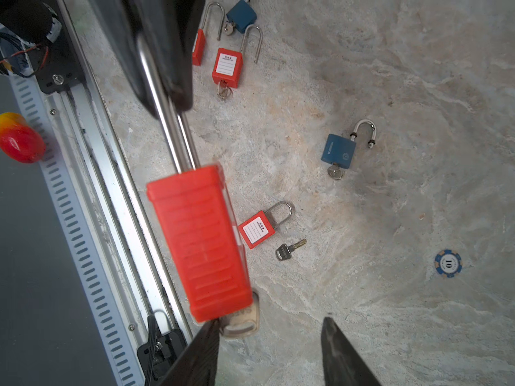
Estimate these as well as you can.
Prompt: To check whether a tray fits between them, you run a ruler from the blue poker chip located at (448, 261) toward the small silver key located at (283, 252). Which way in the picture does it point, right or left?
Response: left

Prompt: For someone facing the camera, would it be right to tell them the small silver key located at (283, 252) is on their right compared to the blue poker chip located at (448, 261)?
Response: yes

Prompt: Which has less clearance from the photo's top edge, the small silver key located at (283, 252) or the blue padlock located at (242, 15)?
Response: the blue padlock

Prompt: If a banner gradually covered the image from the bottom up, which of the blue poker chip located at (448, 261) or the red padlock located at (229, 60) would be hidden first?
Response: the blue poker chip

